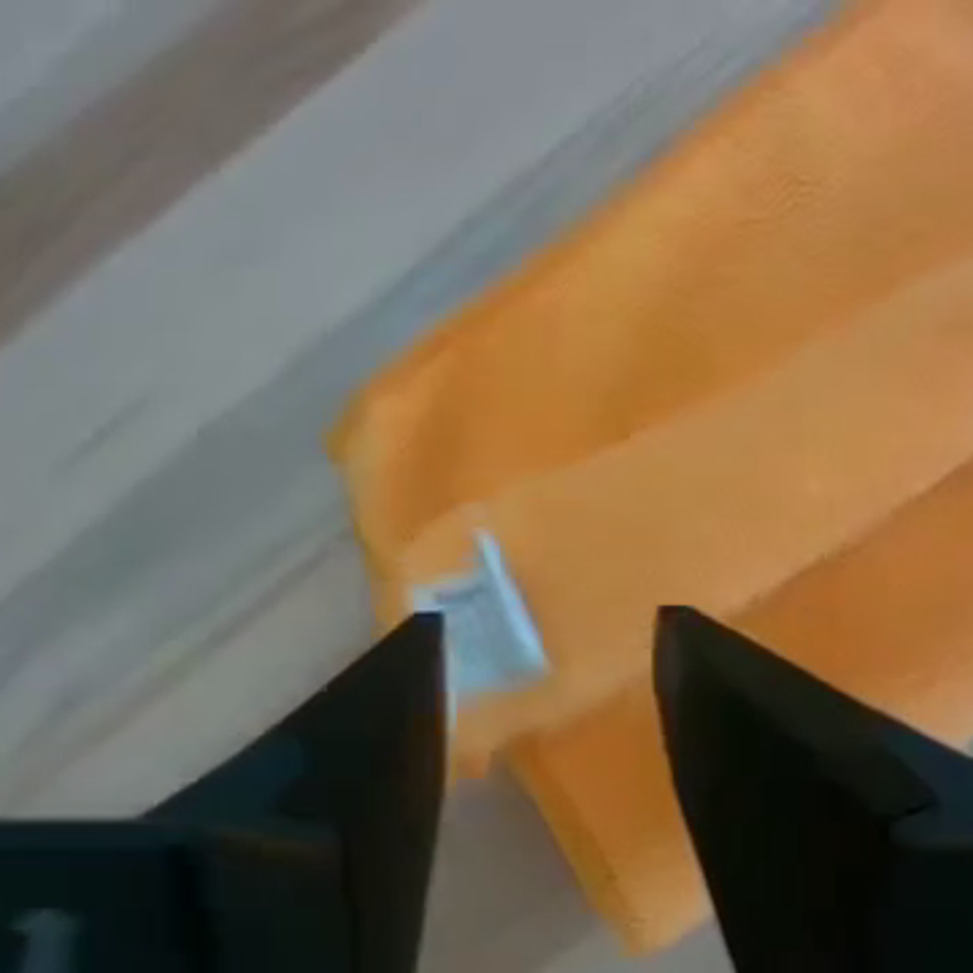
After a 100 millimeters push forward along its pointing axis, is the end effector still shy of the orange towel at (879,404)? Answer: No
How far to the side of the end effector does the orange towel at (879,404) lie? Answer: Right 2.7 inches
